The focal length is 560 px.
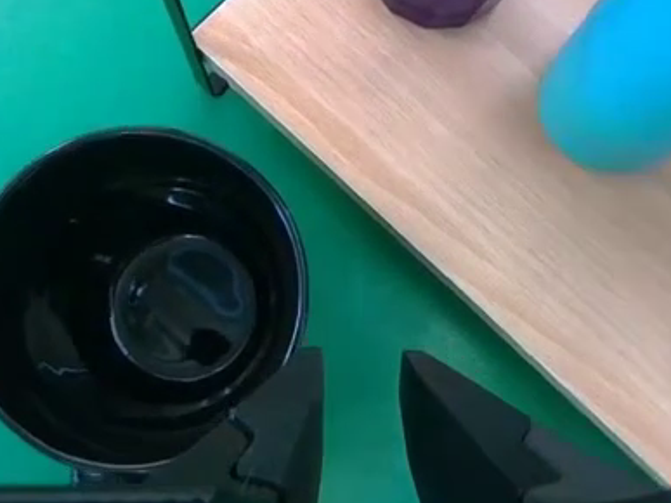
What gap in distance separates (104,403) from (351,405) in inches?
4.52

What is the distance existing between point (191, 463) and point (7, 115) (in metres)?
0.272

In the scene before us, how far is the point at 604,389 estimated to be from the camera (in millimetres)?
230

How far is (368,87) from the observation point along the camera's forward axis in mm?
231

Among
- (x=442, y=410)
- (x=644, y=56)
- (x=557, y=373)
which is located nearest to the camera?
(x=442, y=410)

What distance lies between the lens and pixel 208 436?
6.8 centimetres

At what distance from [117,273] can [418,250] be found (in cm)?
13.3

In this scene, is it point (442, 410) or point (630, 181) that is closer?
point (442, 410)

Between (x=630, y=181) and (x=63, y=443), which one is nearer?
(x=63, y=443)

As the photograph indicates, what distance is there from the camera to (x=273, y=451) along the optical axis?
64 mm

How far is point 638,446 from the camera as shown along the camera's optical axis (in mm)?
228

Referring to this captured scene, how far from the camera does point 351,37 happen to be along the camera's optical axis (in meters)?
0.234

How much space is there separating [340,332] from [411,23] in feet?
0.468

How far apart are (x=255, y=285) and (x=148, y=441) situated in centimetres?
8.1

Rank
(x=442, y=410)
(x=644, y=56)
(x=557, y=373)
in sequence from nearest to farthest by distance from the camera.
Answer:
(x=442, y=410)
(x=644, y=56)
(x=557, y=373)

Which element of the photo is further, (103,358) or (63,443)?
(103,358)

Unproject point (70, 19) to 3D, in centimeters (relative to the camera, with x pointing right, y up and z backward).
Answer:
(-13.4, 11.7, -28.2)

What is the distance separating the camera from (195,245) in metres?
0.254

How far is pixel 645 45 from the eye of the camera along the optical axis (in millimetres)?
163

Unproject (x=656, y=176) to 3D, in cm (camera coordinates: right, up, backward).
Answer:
(13.4, 3.1, -24.1)

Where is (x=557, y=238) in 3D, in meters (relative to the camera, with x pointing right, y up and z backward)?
(0.090, 0.005, -0.232)

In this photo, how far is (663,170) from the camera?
0.241m

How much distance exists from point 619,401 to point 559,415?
0.164 feet
